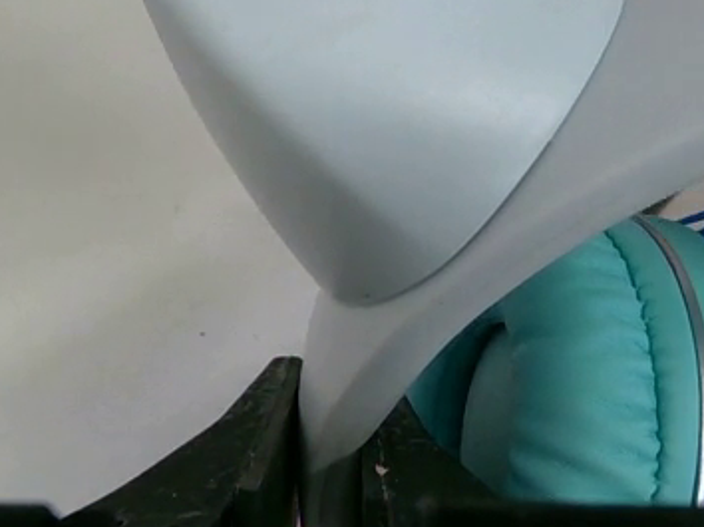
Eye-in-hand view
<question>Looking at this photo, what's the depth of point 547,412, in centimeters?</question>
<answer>9.6</answer>
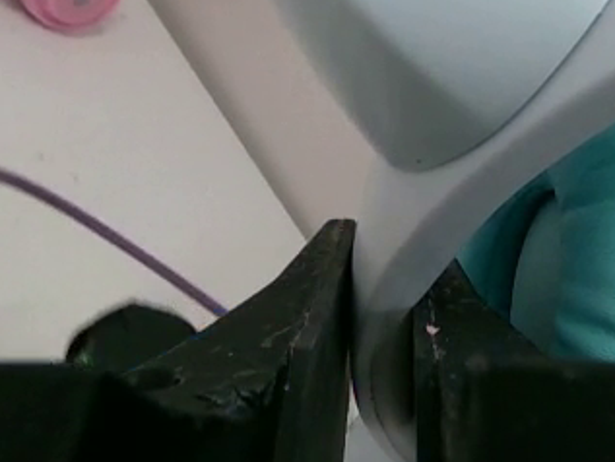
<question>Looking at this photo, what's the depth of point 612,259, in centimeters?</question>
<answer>9.4</answer>
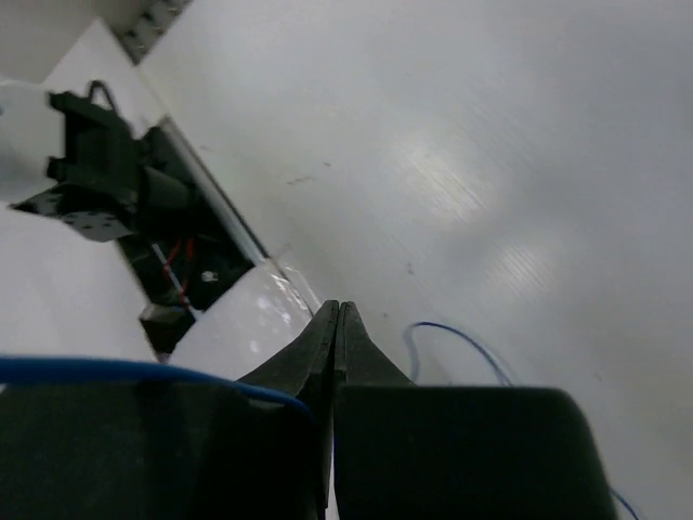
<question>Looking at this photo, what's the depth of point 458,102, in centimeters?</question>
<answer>33.1</answer>
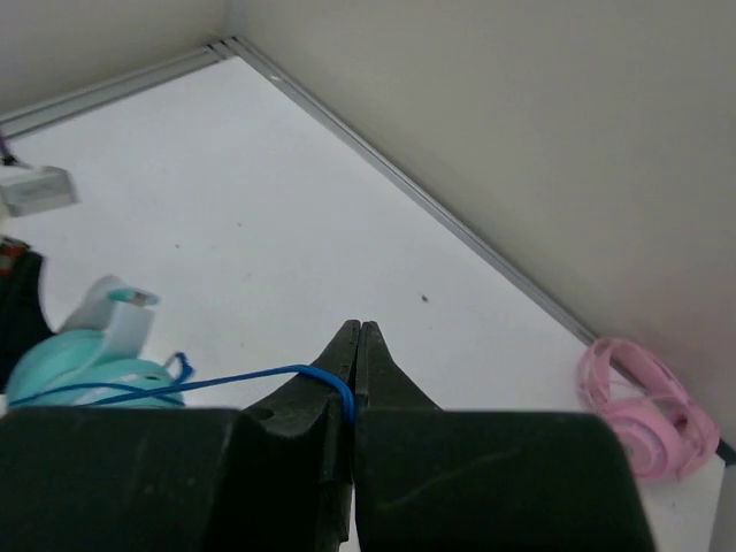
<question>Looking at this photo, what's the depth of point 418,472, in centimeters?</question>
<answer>3.1</answer>
